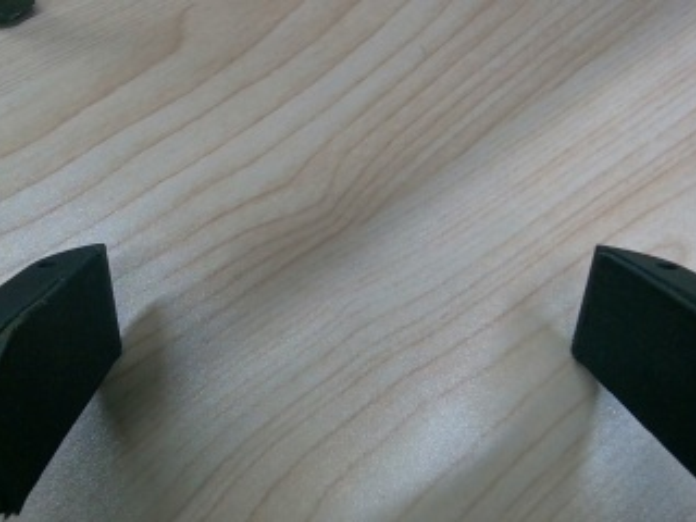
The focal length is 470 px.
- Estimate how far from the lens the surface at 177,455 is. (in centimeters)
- 9.4 cm or so.
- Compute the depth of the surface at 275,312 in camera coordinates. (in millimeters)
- I'd say 109 mm.
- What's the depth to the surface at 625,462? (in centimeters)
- That's 10.1 cm.
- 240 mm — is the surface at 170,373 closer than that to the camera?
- yep
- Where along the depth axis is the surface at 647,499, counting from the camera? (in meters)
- Roughly 0.099 m from the viewpoint.
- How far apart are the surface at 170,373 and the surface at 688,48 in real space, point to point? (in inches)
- About 7.0 in, straight-line.
